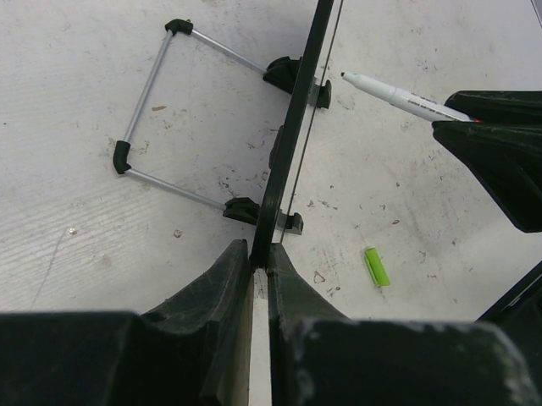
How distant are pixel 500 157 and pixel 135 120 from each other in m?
0.261

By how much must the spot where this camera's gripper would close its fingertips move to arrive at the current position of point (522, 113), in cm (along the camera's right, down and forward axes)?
(13.0, -6.3, 3.2)

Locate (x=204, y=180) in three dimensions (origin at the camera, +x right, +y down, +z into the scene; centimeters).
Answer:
(-5.8, -2.0, 32.1)

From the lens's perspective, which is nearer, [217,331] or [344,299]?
[217,331]

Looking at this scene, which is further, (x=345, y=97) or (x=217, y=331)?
(x=345, y=97)

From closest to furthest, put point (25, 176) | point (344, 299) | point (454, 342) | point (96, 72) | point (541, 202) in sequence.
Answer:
point (454, 342) < point (541, 202) < point (25, 176) < point (96, 72) < point (344, 299)

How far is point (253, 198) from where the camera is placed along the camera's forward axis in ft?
1.116

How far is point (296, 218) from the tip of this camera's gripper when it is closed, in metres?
0.199

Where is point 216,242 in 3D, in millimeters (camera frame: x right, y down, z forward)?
(-47, 34, 316)

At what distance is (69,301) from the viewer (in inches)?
10.26

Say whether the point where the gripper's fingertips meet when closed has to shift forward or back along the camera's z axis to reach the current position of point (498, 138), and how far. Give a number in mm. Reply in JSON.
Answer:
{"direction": "forward", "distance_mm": 27}

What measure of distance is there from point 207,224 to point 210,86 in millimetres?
129

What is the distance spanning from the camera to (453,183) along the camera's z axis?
1.543 feet

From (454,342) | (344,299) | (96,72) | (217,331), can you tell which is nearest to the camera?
(454,342)

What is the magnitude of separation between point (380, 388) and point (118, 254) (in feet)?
0.921

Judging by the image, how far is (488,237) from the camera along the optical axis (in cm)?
48.2

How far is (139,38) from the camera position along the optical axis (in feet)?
1.045

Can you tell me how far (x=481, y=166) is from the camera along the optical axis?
0.197 metres

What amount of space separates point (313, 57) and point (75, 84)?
0.775 ft

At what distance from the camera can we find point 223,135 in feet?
1.107

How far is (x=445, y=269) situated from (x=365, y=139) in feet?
0.606

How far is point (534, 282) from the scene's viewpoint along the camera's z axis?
0.505 metres

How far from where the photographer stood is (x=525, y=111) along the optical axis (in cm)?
18.0

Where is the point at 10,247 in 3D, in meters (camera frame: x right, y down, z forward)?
(-0.180, 0.031, 0.251)

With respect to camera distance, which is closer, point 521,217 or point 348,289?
point 521,217

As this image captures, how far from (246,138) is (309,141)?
7.1 cm

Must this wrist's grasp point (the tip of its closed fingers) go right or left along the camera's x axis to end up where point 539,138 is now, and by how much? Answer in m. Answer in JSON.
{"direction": "right", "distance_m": 0.129}
